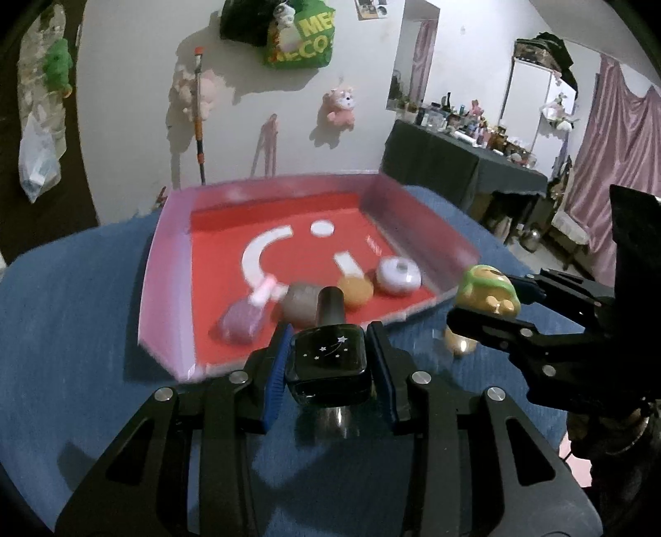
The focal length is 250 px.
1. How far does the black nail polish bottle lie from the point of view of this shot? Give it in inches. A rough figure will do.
4 in from the camera.
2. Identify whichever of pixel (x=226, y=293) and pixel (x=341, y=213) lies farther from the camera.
Pixel (x=341, y=213) sits farther back.
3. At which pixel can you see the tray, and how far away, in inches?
(x=165, y=289), 8 in
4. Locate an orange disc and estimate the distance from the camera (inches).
(x=356, y=290), 10 in
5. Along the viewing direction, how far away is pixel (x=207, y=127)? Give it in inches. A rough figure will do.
I'd say 40 in.
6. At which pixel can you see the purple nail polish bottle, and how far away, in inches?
(x=242, y=324), 8 in
